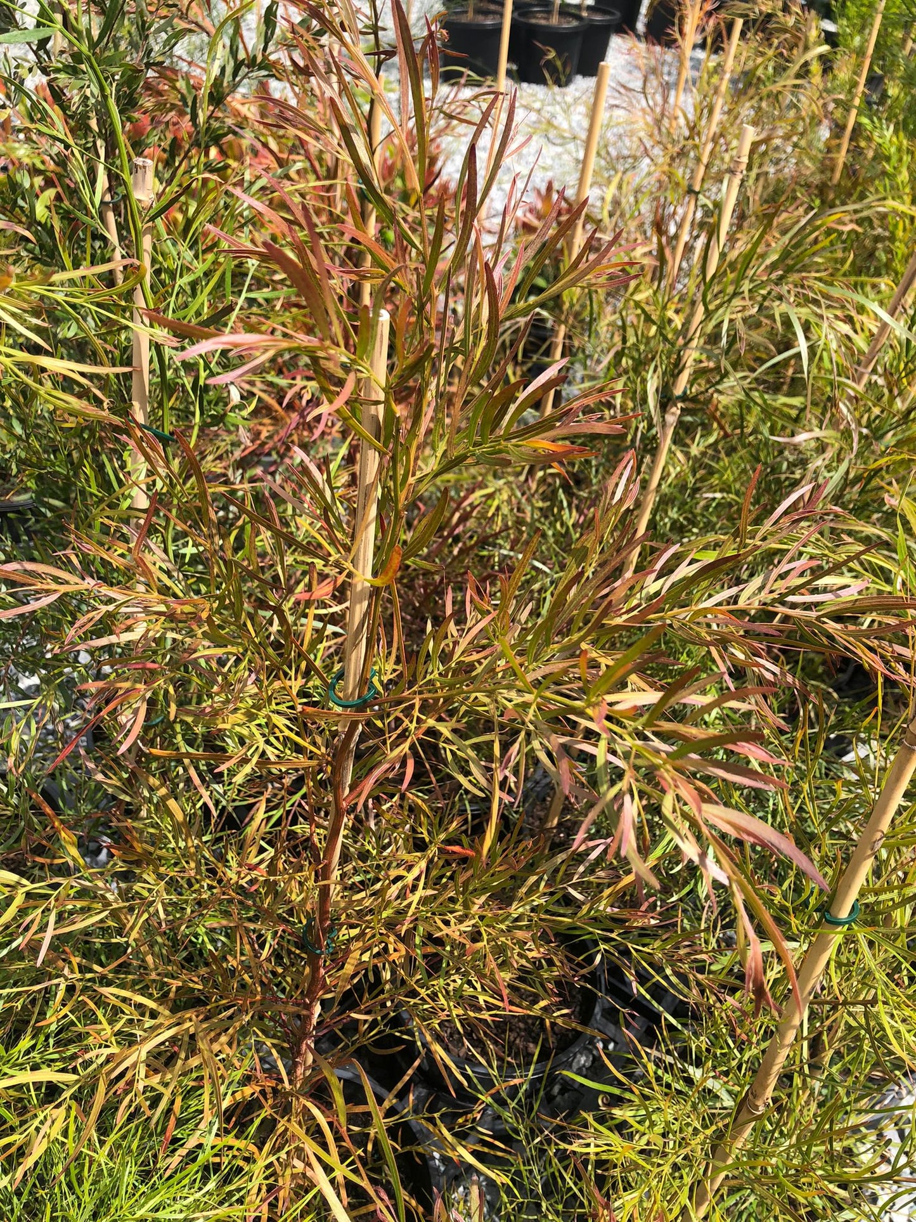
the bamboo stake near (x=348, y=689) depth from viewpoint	49.4 inches
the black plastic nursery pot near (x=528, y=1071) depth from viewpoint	63.1 inches
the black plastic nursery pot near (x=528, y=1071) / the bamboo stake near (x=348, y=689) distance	22.1 inches
